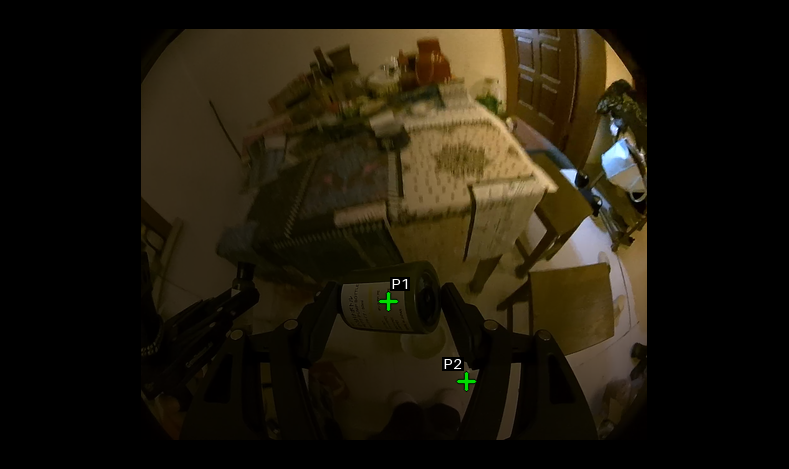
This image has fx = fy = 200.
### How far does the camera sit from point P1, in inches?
about 3.5 in

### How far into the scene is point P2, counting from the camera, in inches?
about 24.2 in

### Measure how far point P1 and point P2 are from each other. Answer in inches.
about 33.6 in

